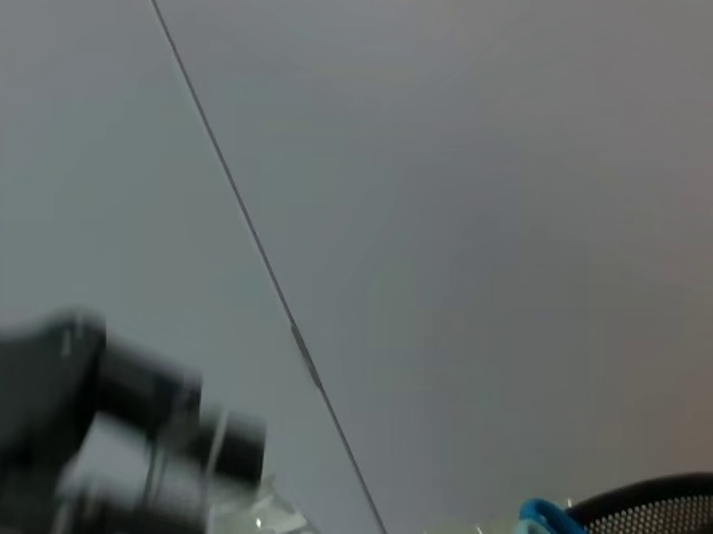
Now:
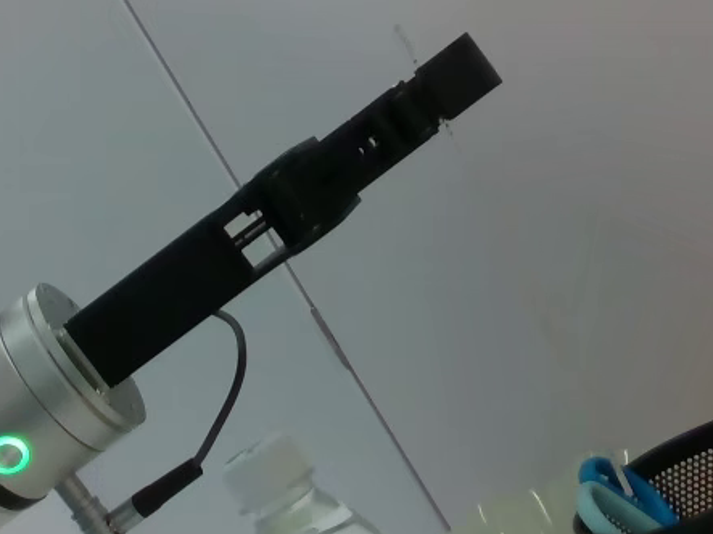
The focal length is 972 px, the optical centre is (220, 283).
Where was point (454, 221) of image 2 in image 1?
[438, 260]
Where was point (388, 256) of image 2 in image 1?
[371, 285]
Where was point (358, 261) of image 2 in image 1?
[342, 285]
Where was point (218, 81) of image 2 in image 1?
[232, 95]
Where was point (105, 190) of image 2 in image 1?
[108, 183]
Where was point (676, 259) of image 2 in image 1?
[640, 325]
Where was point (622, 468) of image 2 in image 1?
[560, 512]
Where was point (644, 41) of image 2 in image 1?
[637, 117]
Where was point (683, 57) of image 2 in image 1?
[671, 137]
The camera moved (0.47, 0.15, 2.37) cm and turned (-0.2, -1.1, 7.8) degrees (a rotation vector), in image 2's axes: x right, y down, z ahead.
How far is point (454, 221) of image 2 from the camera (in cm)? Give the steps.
Same point in image 1: (438, 260)
Lens distortion: small
Without the rotation = (438, 260) rotated by (0.2, 1.1, -7.8) degrees = (452, 226)
Disparity in y = 226 - 221 = 5 px, too small to triangulate
Depth ≈ 57.1 cm
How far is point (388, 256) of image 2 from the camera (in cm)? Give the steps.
Same point in image 1: (371, 285)
Lens distortion: small
Without the rotation = (371, 285) rotated by (0.2, 1.1, -7.8) degrees = (389, 260)
Disparity in y = 260 - 256 = 4 px, too small to triangulate
Depth ≈ 60.9 cm
